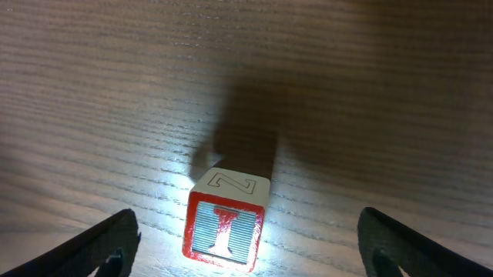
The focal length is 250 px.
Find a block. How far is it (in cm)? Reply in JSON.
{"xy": [228, 198], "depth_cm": 9.4}
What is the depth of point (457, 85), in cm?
10.3
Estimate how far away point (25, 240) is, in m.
0.151
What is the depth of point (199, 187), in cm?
10.0
